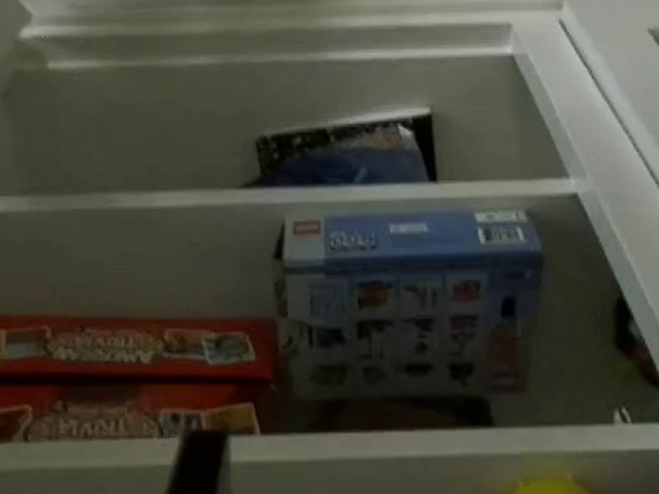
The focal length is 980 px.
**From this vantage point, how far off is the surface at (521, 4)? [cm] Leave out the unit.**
113.3

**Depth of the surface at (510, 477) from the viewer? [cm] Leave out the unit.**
53.3

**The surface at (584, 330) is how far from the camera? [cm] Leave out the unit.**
81.8

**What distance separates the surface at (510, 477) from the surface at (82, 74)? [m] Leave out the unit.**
0.759

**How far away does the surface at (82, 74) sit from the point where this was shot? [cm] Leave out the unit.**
111.0

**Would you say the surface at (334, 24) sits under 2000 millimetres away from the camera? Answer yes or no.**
Yes

